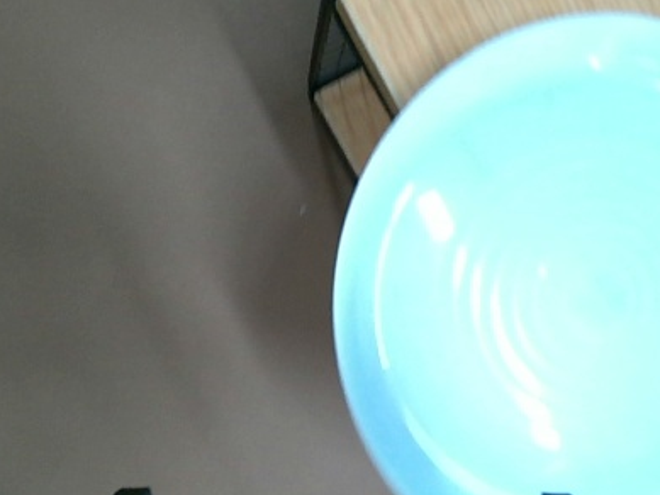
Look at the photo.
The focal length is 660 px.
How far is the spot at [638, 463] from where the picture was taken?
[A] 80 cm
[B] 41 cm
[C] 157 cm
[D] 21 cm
[D]

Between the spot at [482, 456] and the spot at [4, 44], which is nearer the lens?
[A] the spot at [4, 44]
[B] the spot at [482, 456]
[B]

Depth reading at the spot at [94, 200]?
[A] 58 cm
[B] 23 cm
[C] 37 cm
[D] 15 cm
[C]

